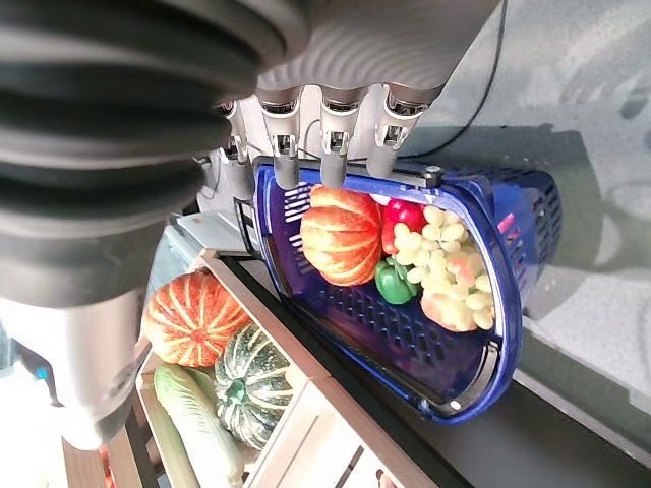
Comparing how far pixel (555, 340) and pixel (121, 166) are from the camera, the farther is pixel (555, 340).
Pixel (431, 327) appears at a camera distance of 0.528 meters.
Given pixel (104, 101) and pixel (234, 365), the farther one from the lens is pixel (234, 365).
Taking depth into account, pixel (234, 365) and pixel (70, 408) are 0.560 meters apart.
